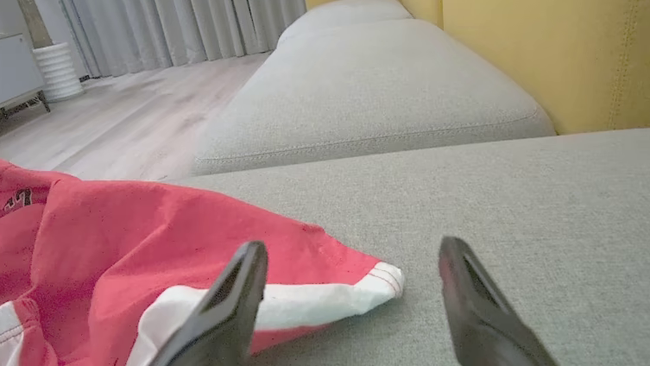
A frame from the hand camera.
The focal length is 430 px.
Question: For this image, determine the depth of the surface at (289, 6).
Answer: roughly 358.6cm

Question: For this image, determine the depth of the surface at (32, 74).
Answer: roughly 275.2cm

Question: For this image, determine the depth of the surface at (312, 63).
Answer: roughly 94.6cm

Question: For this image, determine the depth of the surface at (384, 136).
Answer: roughly 59.8cm

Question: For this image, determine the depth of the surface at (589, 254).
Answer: roughly 23.8cm

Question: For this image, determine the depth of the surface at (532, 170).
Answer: roughly 34.1cm

